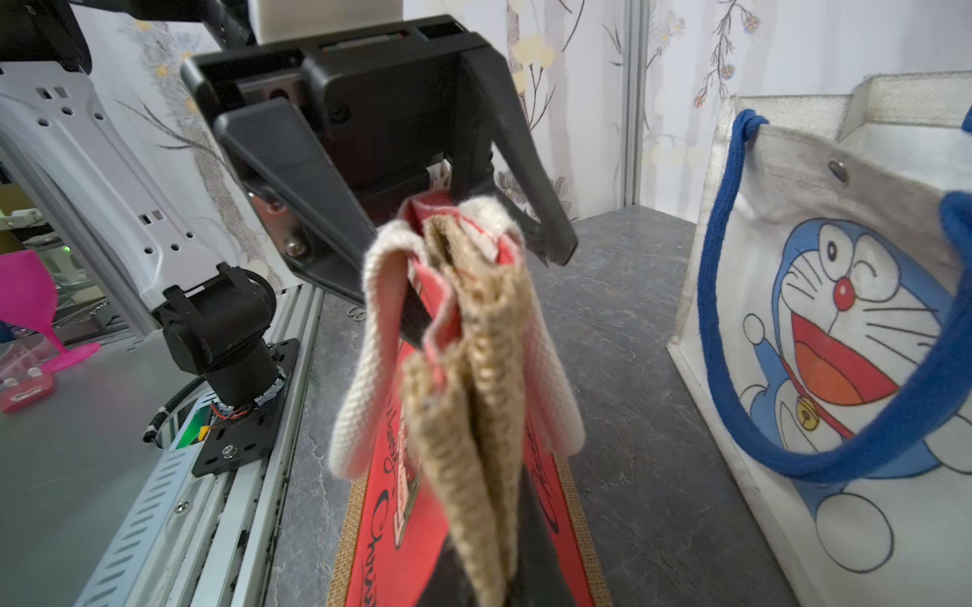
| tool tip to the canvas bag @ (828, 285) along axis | 110 millimeters. |
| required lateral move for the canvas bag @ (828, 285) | Right. |
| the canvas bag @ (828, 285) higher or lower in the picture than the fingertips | Higher. |
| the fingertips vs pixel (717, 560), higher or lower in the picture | Higher. |
